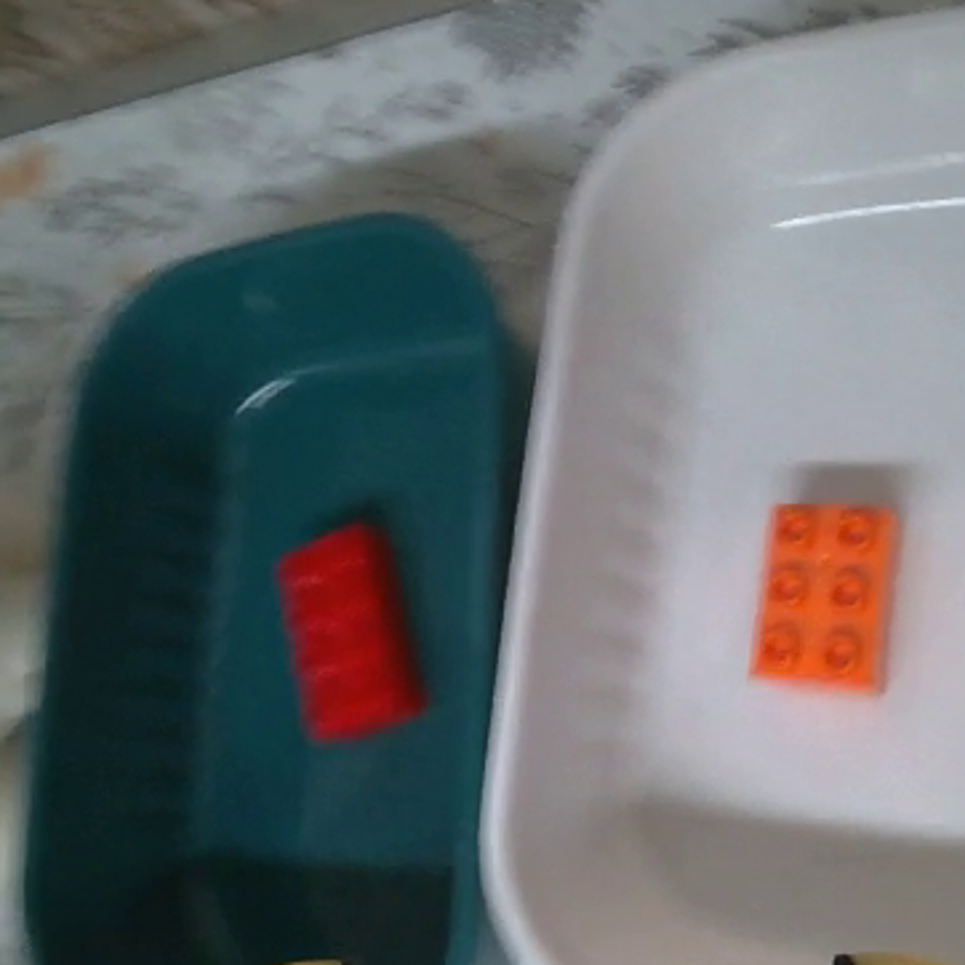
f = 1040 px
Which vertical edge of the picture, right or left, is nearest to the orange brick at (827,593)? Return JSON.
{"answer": "right"}
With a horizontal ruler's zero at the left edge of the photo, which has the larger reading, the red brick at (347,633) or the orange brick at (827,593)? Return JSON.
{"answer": "the orange brick"}
